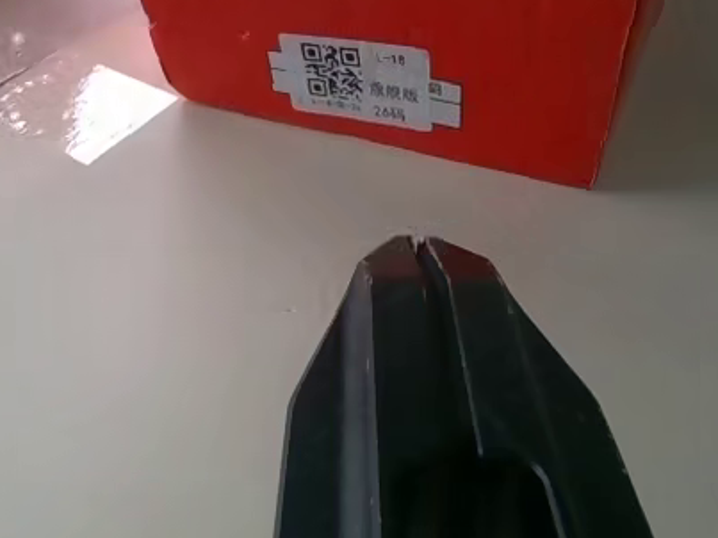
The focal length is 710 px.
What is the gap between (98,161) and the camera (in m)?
0.218

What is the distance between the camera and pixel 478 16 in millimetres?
173

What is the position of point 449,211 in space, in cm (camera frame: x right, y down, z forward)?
(2.5, -1.6, 19.6)

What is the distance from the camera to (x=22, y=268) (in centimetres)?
18.9

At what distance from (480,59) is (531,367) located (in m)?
0.130

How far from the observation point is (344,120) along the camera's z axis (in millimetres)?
215

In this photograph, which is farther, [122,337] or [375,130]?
[375,130]

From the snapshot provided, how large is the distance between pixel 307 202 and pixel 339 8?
54mm

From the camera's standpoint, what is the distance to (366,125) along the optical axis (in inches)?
8.40

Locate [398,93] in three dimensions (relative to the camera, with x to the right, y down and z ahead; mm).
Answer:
(11, -50, 199)

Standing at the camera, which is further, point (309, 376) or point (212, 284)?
point (212, 284)

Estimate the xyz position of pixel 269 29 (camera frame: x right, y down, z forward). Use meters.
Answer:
(-0.026, -0.070, 0.200)

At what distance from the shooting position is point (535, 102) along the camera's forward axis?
185 millimetres

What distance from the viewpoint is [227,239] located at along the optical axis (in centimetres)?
19.2

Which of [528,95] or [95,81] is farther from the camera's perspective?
[95,81]

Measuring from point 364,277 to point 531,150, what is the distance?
12.8 cm

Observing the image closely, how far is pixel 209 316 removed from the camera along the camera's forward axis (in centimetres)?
17.5

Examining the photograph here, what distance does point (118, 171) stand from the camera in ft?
0.702

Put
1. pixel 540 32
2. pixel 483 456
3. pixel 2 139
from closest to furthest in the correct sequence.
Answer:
pixel 483 456
pixel 540 32
pixel 2 139

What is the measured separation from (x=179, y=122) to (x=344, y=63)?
64 mm

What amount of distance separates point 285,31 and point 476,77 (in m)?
0.057

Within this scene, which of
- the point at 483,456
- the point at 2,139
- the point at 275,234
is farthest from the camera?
the point at 2,139
